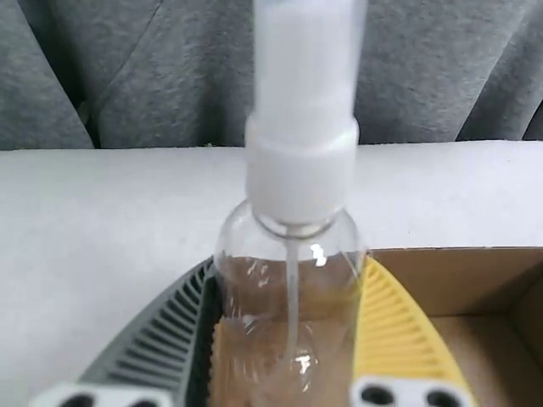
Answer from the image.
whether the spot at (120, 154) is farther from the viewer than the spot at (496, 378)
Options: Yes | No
Yes
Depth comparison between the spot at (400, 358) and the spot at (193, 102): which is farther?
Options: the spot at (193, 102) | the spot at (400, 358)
the spot at (193, 102)
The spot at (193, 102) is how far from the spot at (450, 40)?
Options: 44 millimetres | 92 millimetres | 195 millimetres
195 millimetres
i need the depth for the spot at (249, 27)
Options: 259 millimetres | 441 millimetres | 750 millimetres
259 millimetres
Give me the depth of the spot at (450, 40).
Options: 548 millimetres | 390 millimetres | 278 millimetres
278 millimetres
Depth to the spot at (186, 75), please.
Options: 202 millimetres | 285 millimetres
285 millimetres
